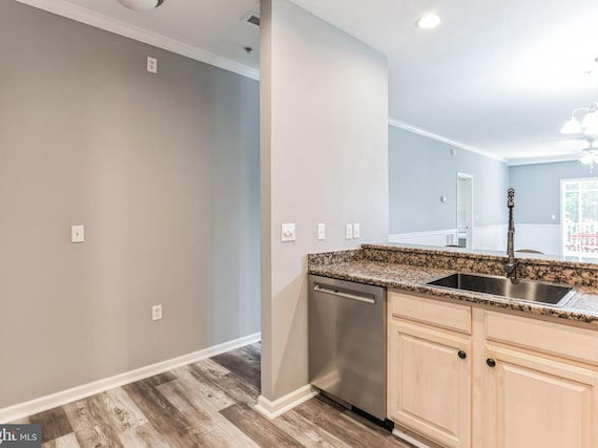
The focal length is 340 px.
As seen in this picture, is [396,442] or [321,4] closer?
[396,442]

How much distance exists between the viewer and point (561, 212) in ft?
28.0

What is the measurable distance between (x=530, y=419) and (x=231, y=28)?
119 inches

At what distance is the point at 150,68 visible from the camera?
271 cm

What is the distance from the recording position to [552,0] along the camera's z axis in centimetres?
218

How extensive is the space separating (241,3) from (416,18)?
1252mm

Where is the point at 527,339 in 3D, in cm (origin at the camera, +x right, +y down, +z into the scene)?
(99, 50, 145)

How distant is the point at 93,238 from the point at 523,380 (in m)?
2.70

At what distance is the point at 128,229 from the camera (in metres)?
2.61

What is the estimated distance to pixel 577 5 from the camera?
222 centimetres

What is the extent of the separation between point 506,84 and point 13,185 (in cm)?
454

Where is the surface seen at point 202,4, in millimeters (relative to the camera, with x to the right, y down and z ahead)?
(-655, -1491, 2315)

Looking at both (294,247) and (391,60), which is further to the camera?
(391,60)

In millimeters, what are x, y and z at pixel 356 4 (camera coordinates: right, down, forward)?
(394, -1492, 2299)

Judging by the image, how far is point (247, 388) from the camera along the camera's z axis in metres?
2.48

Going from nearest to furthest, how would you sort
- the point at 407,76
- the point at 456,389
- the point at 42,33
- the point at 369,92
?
the point at 456,389, the point at 42,33, the point at 369,92, the point at 407,76

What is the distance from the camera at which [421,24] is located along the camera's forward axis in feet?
8.21

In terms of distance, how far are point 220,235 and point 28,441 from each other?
1816 millimetres

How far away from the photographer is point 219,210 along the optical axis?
3.12 meters

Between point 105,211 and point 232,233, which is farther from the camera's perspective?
point 232,233

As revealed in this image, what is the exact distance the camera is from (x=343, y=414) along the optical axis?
215 centimetres

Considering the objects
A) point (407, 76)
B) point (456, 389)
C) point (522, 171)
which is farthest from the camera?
point (522, 171)

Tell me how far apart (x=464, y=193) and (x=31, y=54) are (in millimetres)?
7578
